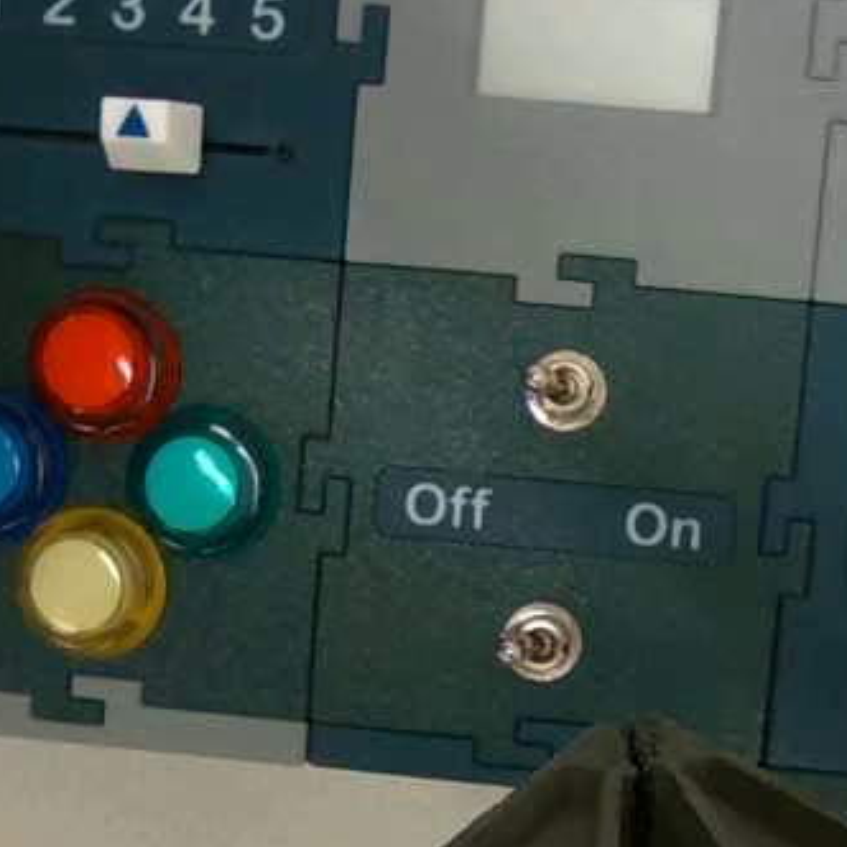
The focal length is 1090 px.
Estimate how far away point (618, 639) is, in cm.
23.6
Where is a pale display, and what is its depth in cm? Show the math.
Location: (598, 47)
Opposite edges: (479, 35), (716, 55)
Apparent span = √((716 - 479)² + (55 - 35)²) = 238 px
Actual span ≈ 5.0 cm
Distance from the camera = focal length × actual span / apparent span = 1090 × 5.0 / 238 = 22.9 cm
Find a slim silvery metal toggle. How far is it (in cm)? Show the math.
Location: (565, 389)
Opposite edges: (524, 391), (608, 391)
Apparent span = 608 - 524 = 84 px
Actual span ≈ 1.8 cm
Distance from the camera = focal length × actual span / apparent span = 1090 × 1.8 / 84 = 23.4 cm
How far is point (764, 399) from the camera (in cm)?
23.1
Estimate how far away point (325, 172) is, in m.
0.231
